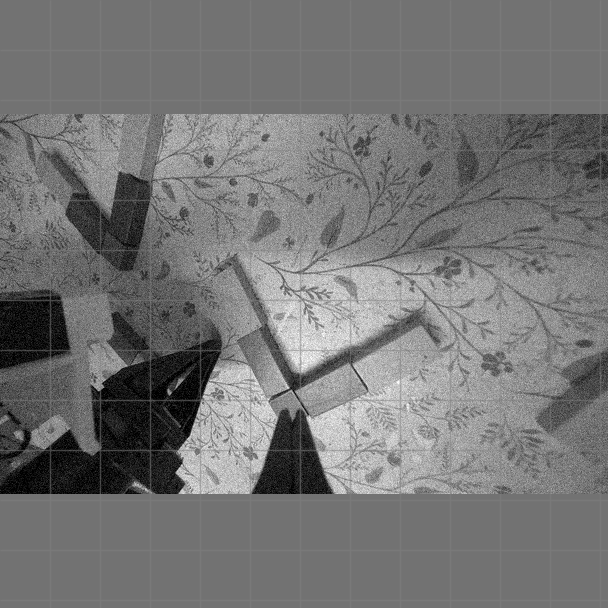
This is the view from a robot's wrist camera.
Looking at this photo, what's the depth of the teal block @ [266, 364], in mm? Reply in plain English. Maybe 201 millimetres.
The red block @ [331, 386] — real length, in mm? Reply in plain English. It comes to about 59 millimetres.
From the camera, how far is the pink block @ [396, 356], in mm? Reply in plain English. It's about 166 millimetres away.
